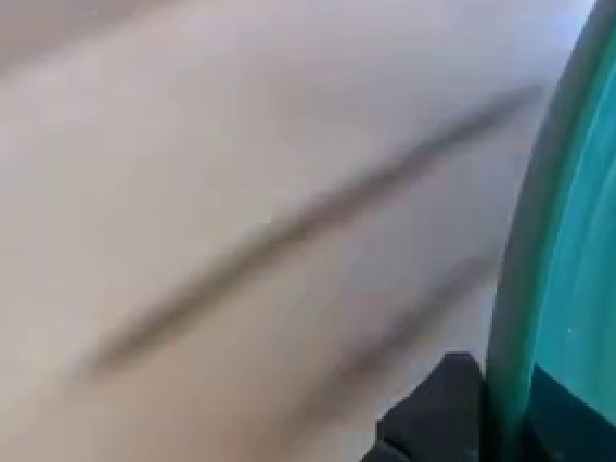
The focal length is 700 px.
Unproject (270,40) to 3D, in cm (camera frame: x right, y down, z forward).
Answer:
(-0.7, -3.8, 14.4)

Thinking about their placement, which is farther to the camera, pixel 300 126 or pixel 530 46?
pixel 530 46

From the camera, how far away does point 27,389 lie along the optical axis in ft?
0.377

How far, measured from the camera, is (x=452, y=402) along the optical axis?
0.274 feet

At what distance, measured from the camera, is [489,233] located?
17.3cm

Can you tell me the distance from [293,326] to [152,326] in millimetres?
28

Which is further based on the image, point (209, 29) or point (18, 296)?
point (209, 29)

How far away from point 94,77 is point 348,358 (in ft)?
0.234

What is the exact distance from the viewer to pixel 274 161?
14.2 cm

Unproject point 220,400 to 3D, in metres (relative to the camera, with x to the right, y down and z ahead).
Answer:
(-0.016, 0.031, 0.131)

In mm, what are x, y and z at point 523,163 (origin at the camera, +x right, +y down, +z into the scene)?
(57, -18, 181)

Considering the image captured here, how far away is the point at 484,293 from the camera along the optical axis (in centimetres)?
16.9

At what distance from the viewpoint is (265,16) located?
144mm

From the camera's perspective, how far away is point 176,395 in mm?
127

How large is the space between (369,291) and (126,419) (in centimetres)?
5.5

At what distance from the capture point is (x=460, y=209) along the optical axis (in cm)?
16.7

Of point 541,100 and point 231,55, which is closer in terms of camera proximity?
point 231,55

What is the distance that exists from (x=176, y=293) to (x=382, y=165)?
0.054 m

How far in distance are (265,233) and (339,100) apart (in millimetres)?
34

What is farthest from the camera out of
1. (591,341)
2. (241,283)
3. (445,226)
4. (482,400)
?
(445,226)

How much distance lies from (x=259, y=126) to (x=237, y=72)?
1.1 centimetres

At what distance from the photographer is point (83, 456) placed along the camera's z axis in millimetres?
118

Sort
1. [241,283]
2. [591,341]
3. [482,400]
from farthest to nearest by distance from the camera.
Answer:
[241,283] → [591,341] → [482,400]
